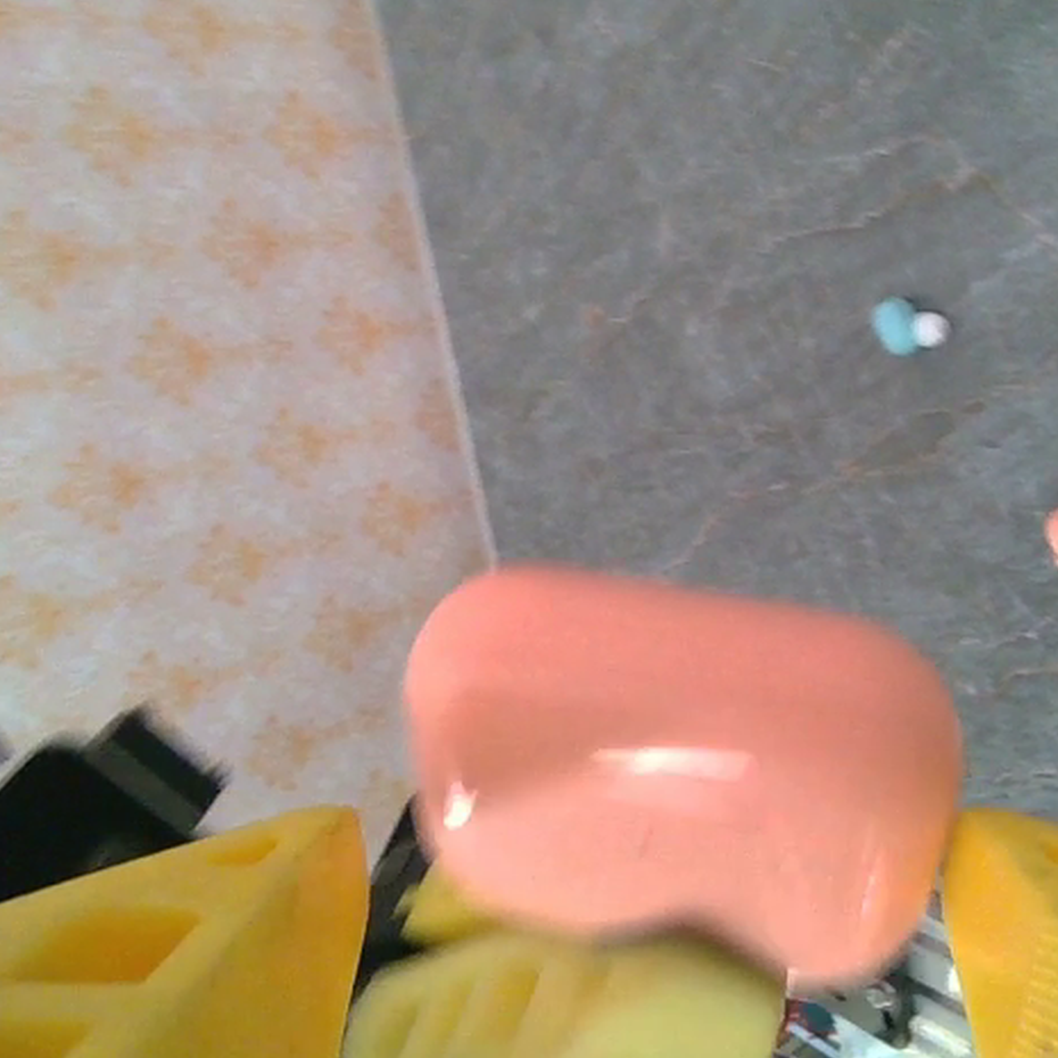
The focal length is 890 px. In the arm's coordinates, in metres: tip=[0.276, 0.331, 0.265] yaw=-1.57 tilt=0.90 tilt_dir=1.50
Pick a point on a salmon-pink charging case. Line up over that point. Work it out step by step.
Salmon-pink charging case: pixel (647, 754)
Spot straight below the gripper: (656, 848)
Gap right in the image ≈ 0.001 m
Gap up in the image ≈ 0.013 m
Image right, in the arm's axes = (cos(yaw), sin(yaw)) = (cos(-1.57), sin(-1.57)) = (0.001, -1.000)
Image up, in the arm's axes = (-sin(yaw), cos(yaw)) = (1.000, 0.001)
Move = gap right × image right + gap up × image up = 0.001 × (0.001, -1.000) + 0.013 × (1.000, 0.001) = (0.013, -0.001) m
Target = tip + move = (0.276, 0.331) + (0.013, -0.001) = (0.289, 0.330) m
Length of the move = √(0.013² + (-0.001)²) = 0.013 m
Lined up before the move (within 0.02 m)? 0.013 < 0.02, so yes
